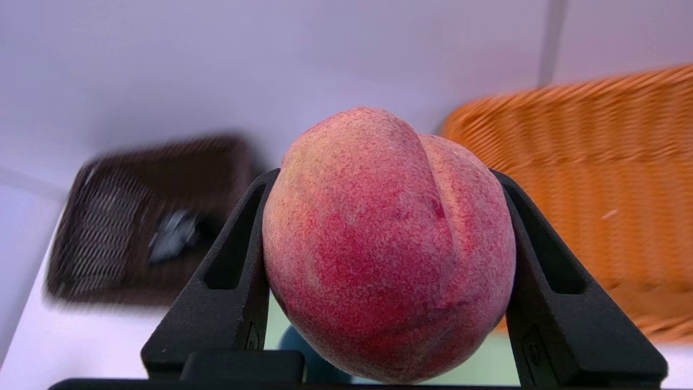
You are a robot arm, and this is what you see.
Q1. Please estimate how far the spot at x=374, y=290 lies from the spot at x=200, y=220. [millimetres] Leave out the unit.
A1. 420

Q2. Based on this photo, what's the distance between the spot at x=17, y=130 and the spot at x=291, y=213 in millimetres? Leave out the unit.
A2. 556

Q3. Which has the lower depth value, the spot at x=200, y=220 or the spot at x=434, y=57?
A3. spot at x=434, y=57

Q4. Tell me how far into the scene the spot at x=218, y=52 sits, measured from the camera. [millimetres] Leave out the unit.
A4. 295

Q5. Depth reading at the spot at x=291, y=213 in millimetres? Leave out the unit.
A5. 81

